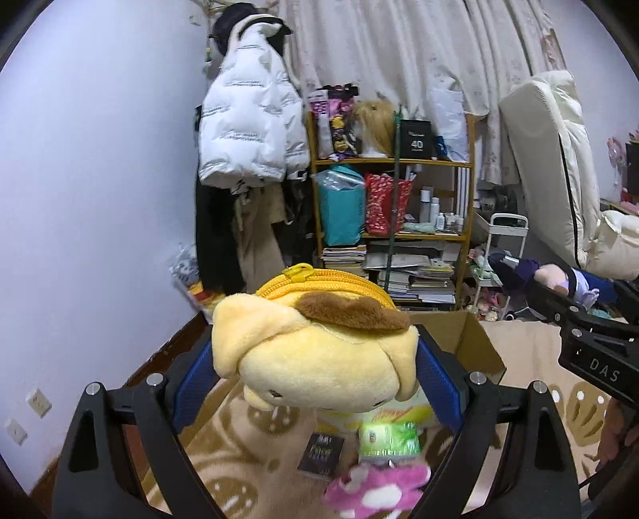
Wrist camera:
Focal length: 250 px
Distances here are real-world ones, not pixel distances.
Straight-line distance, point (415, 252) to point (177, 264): 106.2cm.
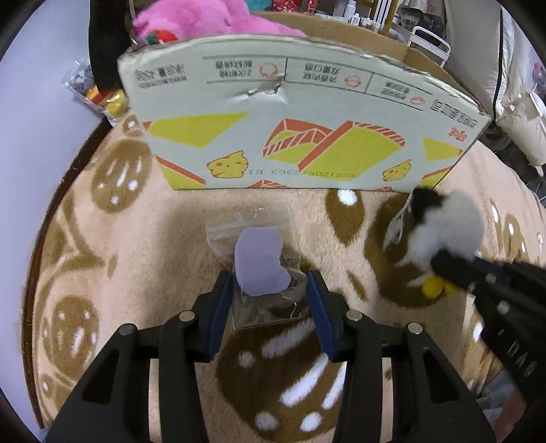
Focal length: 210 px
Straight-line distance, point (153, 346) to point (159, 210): 12.2cm.
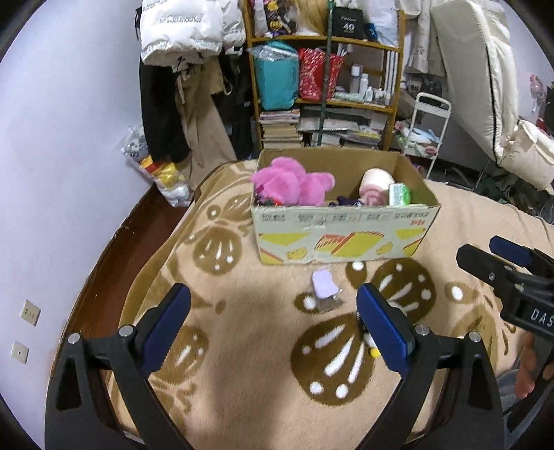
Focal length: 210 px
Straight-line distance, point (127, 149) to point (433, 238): 109.8cm.
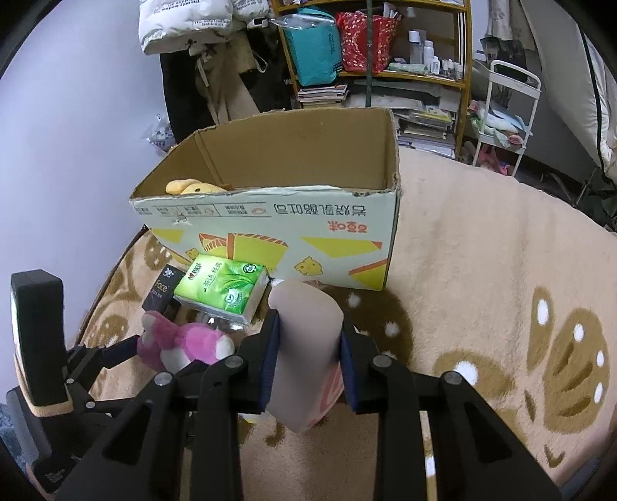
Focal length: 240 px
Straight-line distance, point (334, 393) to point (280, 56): 114.3cm.
